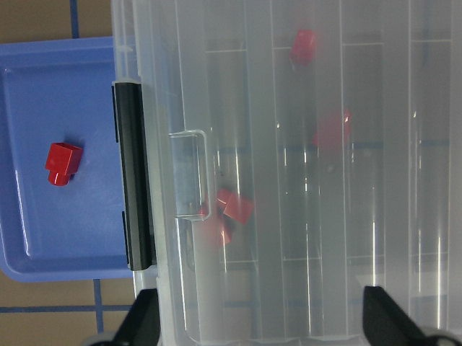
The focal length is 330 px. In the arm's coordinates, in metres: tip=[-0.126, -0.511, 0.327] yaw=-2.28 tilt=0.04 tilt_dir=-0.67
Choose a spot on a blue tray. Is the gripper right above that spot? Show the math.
Blue tray: at (61, 233)
Spot straight below the gripper: (244, 198)
Error right in the picture ≈ -0.266 m
Error up in the picture ≈ -0.048 m
Picture right, in the arm's axes = (cos(yaw), sin(yaw)) = (cos(-2.28), sin(-2.28)) = (-0.651, -0.759)
Picture up, in the arm's axes = (-sin(yaw), cos(yaw)) = (0.759, -0.651)
Move = error right · picture right + error up · picture up = -0.266 · (-0.651, -0.759) + (-0.048) · (0.759, -0.651) = (0.137, 0.233) m
Target = tip + move = (-0.126, -0.511) + (0.137, 0.233) = (0.011, -0.278) m
Length of the move = √(0.137² + 0.233²) = 0.270 m
Lined up (within 0.02 m)? 0.270 ≥ 0.02, so no
